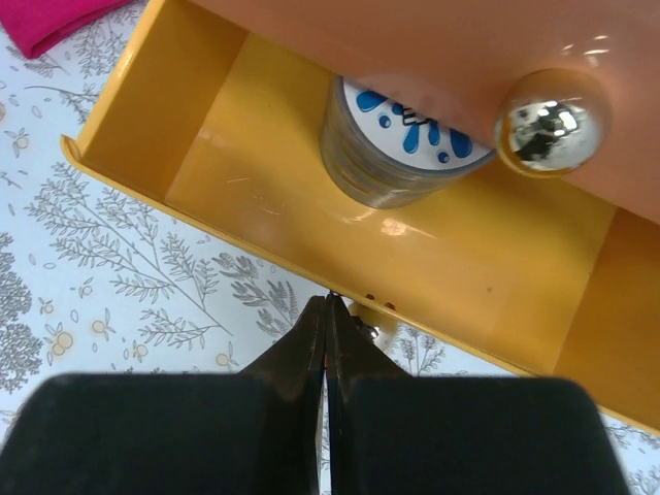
i need the depth for the spot at (403, 35)
[A] 5.8 cm [B] 15.5 cm [C] 9.5 cm
C
what is distance of the orange drawer seen at (433, 41) to the camera
[A] 13.4 cm [B] 19.3 cm [C] 9.3 cm
C
which one closer to camera, the blue-white tape roll seen at (401, 144) or the spot at (25, 396)?
[A] the blue-white tape roll seen at (401, 144) [B] the spot at (25, 396)
A
